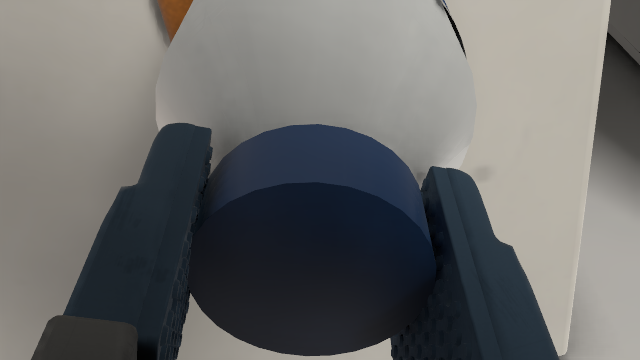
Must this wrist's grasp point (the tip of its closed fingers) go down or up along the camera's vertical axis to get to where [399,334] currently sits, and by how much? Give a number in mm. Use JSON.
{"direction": "down", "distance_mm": 27}

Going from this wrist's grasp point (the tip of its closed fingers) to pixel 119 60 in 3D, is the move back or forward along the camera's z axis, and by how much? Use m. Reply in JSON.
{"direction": "forward", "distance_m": 0.154}

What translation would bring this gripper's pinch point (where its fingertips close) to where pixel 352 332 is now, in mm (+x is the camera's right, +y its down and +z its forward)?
(10, 24, -15)

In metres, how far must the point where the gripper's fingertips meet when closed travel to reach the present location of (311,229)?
0.03

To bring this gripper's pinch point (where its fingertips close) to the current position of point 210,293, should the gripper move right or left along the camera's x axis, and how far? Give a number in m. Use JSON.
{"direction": "left", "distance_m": 0.018}

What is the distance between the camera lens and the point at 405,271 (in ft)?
0.34

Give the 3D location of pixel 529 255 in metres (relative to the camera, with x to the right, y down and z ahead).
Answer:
(0.138, 0.050, 0.374)

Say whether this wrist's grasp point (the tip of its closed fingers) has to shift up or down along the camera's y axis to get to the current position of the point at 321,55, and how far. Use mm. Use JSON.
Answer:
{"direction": "up", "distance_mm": 33}

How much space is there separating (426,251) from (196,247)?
0.136 ft

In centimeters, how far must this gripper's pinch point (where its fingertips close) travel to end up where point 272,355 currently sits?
33.9

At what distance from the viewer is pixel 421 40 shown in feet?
0.42

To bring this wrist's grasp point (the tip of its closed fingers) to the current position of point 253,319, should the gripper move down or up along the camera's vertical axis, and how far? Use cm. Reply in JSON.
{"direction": "down", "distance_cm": 2.1}

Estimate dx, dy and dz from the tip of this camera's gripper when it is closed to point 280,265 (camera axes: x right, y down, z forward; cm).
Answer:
(-0.4, 0.9, -2.6)

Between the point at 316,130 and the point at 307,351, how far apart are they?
48mm

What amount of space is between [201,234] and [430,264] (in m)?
0.04

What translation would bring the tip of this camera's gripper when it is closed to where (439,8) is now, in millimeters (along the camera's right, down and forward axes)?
(33, -50, 11)

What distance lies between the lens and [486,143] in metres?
0.32

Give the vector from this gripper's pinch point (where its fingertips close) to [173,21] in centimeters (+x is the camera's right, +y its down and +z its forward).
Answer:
(-6.3, -7.9, 12.6)

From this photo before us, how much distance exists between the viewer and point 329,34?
0.12 meters

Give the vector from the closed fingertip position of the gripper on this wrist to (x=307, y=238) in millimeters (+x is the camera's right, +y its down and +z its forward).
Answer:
(1, 3, -31)
